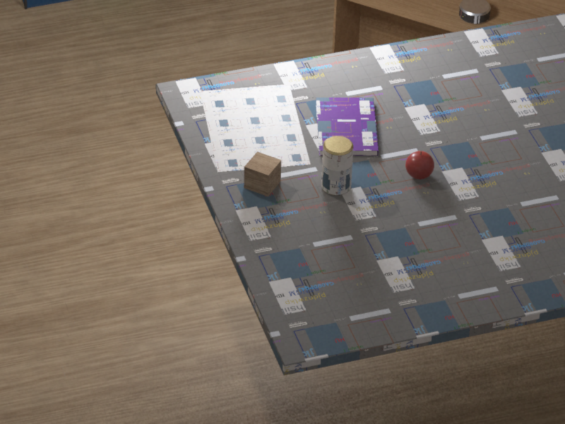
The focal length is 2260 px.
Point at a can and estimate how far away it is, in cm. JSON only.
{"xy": [337, 165], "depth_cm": 492.8}
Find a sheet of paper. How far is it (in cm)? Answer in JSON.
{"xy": [253, 126], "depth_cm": 516.8}
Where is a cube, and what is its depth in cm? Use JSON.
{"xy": [262, 174], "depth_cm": 494.8}
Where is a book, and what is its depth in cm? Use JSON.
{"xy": [348, 123], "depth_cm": 516.0}
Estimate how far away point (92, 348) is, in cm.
557.1
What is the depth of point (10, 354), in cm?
554.9
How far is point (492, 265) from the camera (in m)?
4.83
